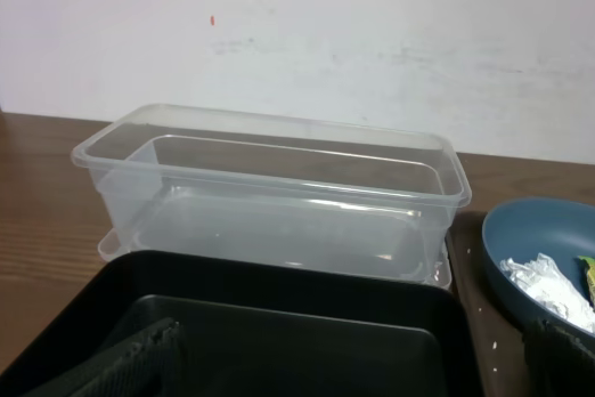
[request] Along the approach axis only, how far from the fingertips to the dark-blue bowl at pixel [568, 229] in centimeters? Just the number.
[reply] 28.3
[request] In the left-right direction, how far is the dark-blue bowl from the fingers in centimeters?
[reply] right: 23.6
[request] Say the move that gets the fingers lined up with the black tray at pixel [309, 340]. Report lengths in centimeters.
[reply] left: 3.3 and down: 14.5
